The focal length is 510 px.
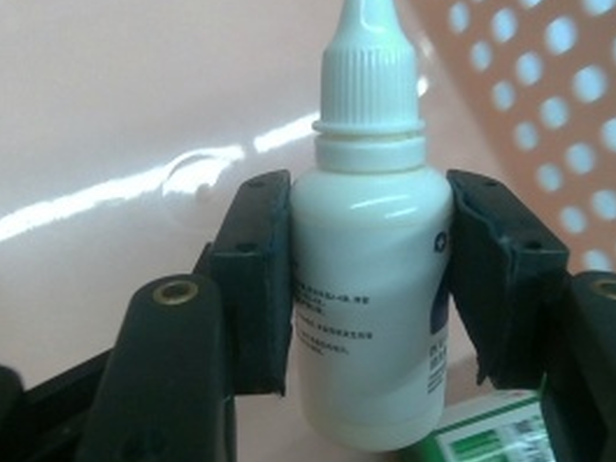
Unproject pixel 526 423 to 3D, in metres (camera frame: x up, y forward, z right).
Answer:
(-0.049, 0.122, 0.055)

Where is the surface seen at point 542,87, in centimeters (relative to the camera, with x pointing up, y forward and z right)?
(4.1, 14.2, 6.8)

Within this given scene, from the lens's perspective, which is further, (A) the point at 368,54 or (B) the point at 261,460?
(B) the point at 261,460

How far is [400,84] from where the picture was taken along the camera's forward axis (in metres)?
0.08

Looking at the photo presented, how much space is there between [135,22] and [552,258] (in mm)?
163

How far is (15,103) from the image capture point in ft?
0.55

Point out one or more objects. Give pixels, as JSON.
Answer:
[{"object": "white dropper bottle", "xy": [366, 270]}]

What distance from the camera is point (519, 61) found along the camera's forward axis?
0.15 m

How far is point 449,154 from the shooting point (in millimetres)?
175

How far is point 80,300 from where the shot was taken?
0.15 m

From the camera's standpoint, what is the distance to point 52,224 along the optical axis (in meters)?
0.16

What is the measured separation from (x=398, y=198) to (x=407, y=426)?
5.2cm

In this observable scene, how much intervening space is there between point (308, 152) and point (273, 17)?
0.05 meters

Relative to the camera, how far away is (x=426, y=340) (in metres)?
0.10

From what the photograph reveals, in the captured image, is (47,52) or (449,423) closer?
(449,423)

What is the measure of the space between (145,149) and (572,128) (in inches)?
5.11

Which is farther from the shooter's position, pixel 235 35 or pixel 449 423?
pixel 235 35

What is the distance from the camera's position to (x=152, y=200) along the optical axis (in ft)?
0.54
